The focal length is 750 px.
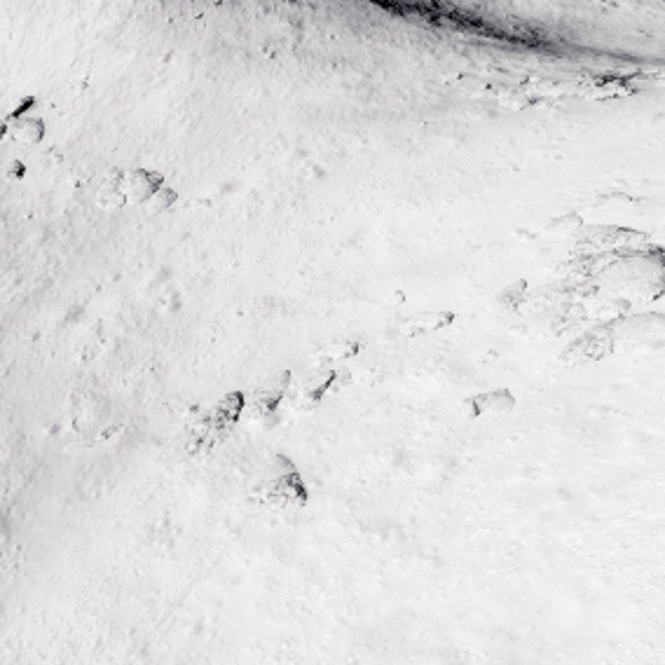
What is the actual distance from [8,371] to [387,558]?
15418mm

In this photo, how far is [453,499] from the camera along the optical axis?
1227 centimetres

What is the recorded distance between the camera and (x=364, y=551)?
12.2m

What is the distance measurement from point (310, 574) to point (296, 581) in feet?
0.80

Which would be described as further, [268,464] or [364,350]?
[364,350]

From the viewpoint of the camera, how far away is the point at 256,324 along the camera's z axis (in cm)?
2101

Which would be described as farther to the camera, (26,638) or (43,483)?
(43,483)

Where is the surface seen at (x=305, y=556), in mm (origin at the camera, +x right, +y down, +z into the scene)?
(-497, 3504, 12684)

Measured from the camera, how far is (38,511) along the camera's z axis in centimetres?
1677

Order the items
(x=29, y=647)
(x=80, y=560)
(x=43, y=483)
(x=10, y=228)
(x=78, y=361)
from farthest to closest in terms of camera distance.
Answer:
(x=10, y=228) → (x=78, y=361) → (x=43, y=483) → (x=80, y=560) → (x=29, y=647)

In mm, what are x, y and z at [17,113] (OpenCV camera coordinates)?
(-16140, -11199, 35940)

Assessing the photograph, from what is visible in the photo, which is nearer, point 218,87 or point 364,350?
point 364,350

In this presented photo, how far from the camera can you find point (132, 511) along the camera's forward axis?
15720 mm

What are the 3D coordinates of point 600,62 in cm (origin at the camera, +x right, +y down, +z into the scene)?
(1255, -1289, 3501)

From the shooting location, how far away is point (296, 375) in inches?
715

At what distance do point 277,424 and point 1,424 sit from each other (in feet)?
28.4

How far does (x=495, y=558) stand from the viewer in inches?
422

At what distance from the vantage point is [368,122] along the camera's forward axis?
3071cm

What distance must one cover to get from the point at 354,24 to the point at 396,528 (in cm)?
3524

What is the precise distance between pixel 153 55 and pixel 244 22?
5727 mm

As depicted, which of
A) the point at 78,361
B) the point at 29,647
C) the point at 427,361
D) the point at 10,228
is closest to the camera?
the point at 29,647

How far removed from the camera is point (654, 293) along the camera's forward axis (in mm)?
13989

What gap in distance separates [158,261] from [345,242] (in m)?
7.40
